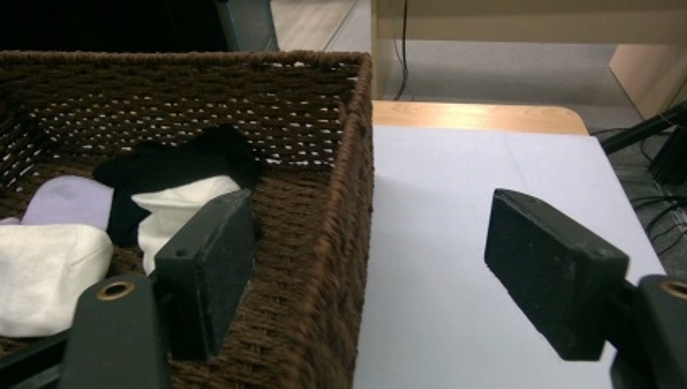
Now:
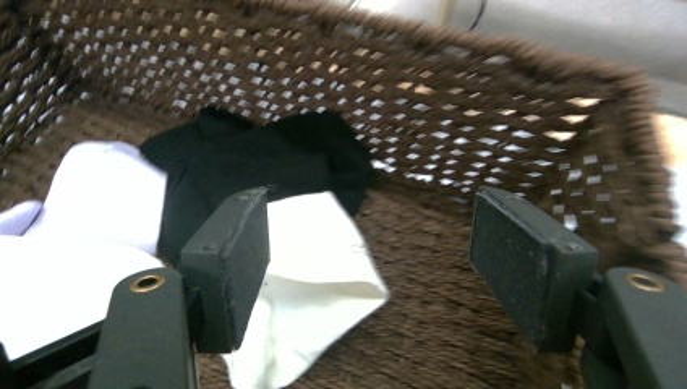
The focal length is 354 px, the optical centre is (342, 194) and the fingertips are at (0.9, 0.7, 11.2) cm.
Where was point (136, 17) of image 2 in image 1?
[87, 87]
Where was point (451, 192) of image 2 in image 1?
[321, 168]
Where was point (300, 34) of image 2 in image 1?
[189, 75]
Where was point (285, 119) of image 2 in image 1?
[197, 137]
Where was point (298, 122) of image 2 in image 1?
[204, 136]
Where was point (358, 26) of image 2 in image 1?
[219, 62]
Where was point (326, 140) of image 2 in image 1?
[223, 144]
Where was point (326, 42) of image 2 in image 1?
[205, 77]
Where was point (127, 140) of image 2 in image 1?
[86, 176]
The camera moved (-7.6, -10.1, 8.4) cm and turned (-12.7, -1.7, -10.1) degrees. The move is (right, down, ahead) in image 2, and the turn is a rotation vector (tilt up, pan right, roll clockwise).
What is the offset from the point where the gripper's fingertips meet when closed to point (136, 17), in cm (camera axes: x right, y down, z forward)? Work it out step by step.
In image 1: (87, 87)
Lens distortion: small
Without the rotation = (87, 87) rotated by (12.7, 1.7, 10.1) degrees = (107, -51)
Disparity in y = -51 − 17 = -68 px
Pixels from centre = -51 − 194 = -245 px
Depth = (focal length × move down − pixels from centre × move ahead) / disparity = (354 × (-10.1) − (-245) × 8.4) / (-68) = (-3575.4 − (-2058)) / (-68) = -1517.4 / (-68) = 22.3 cm
Right of the camera ≈ -13.1 cm
Down from the camera ≈ -11.3 cm
From the fingertips = (right, down, depth) − fingertips = (-13.1, -11.3, 22.3) − (0.9, 0.7, 11.2) = (-14.0, -12.0, 11.1) cm
Would closing now pinch that exact spot? no
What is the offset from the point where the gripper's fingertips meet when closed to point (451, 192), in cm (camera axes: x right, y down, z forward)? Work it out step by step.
In image 1: (321, 168)
Lens distortion: small
Without the rotation = (321, 168) rotated by (12.7, 1.7, 10.1) degrees = (343, 84)
Disparity in x = 343 − 451 = -108 px
Pixels from centre = 343 − 342 = 1 px
Depth = (focal length × move right − pixels from centre × move ahead) / disparity = (354 × (-7.6) − 1 × 8.4) / (-108) = (-2690.4 − 8.4) / (-108) = -2698.8 / (-108) = 25.0 cm
Right of the camera = (x − centre x) × depth / focal length = (451 − 342) × 25.0 / 354 = 7.7 cm
Down from the camera = (y − centre y) × depth / focal length = (192 − 194) × 25.0 / 354 = -0.1 cm
From the fingertips = (right, down, depth) − fingertips = (7.7, -0.1, 25.0) − (0.9, 0.7, 11.2) = (6.8, -0.8, 13.8) cm
Would closing now pinch that exact spot? no
